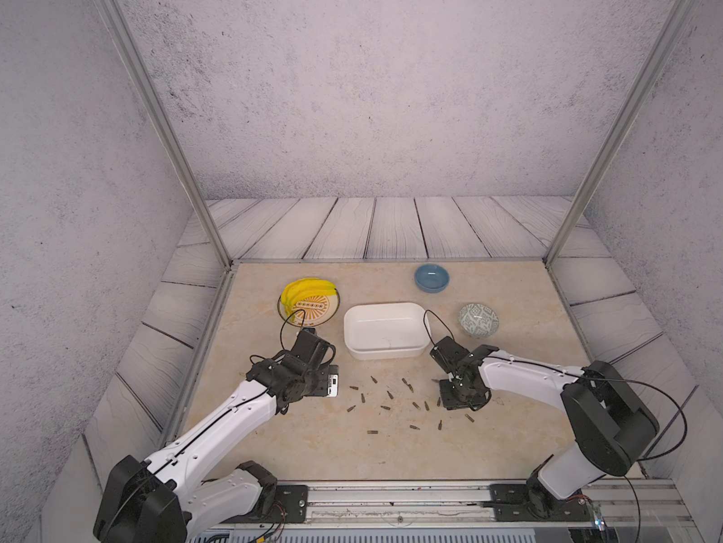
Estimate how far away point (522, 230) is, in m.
1.18
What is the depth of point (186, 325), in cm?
102.2
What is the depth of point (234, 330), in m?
1.05
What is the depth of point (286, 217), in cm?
113.6
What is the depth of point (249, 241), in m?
1.21
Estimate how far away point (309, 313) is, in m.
1.08
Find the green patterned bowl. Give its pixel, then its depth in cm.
(477, 321), 105.0 cm
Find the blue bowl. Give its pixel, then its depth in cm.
(429, 278), 115.5 cm
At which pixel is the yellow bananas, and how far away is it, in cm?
(294, 291), 107.4 cm
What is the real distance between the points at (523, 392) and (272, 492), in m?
0.50
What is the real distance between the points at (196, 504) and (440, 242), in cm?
99.8
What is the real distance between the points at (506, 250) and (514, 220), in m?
0.14
